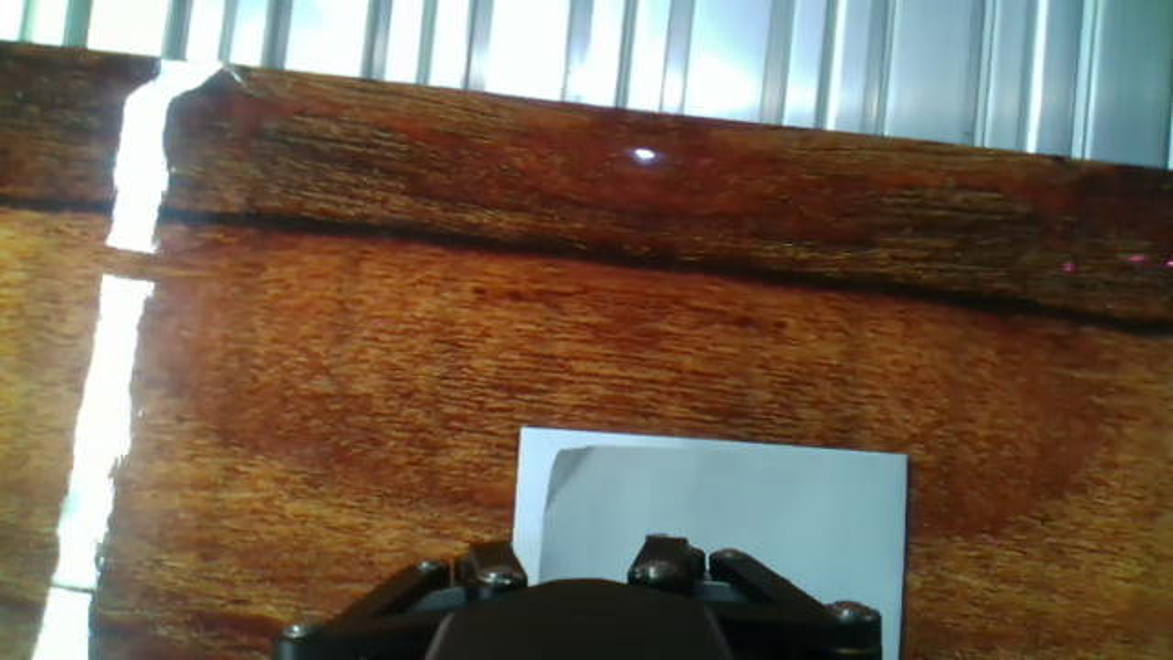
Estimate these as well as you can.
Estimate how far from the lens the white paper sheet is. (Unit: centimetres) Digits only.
32.0
